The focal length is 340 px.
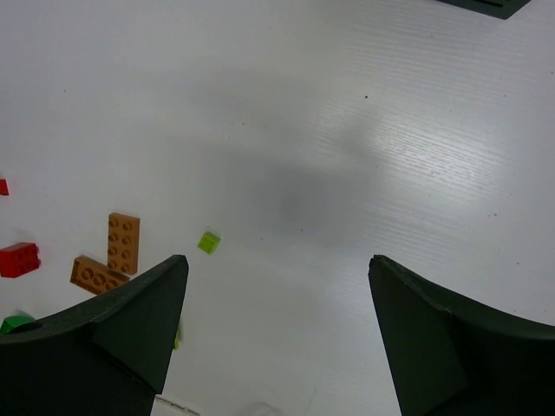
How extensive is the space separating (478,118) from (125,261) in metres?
0.365

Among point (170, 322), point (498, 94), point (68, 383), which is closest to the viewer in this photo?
point (68, 383)

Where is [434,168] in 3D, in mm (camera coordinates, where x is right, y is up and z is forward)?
(129, 38, 291)

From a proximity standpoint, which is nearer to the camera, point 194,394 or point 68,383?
point 68,383

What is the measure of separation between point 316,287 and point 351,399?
0.130m

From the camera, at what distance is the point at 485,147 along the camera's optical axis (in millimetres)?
280

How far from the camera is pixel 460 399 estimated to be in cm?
7.5

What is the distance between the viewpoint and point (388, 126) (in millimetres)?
292

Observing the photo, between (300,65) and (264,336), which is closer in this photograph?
(300,65)

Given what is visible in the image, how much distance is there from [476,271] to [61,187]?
431mm

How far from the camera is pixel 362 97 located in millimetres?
291

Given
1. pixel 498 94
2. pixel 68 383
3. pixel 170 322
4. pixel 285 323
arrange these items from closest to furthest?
1. pixel 68 383
2. pixel 170 322
3. pixel 498 94
4. pixel 285 323

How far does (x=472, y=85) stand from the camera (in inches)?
10.74

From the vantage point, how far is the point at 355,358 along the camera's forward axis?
1.128 feet

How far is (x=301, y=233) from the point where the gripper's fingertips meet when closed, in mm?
180

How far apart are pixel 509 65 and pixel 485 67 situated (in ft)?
0.057

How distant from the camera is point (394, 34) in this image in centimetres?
27.6

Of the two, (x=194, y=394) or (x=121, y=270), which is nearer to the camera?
(x=121, y=270)

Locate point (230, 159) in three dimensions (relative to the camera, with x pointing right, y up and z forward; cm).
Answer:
(-5.1, 5.1, 32.6)

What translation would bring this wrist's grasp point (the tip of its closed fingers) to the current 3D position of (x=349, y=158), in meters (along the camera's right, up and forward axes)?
(0.062, 0.070, 0.155)

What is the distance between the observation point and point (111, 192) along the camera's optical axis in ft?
1.184

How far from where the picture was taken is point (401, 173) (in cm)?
29.8

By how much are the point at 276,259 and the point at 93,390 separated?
0.874 ft

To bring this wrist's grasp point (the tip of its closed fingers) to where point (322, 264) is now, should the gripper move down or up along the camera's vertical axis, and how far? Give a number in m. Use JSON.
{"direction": "down", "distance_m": 0.029}

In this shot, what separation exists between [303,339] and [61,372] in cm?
31.1

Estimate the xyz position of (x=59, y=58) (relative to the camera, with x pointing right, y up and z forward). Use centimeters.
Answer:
(-22.7, 15.6, 34.1)

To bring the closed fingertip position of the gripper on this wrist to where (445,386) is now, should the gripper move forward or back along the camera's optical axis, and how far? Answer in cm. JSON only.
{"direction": "back", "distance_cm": 6.7}
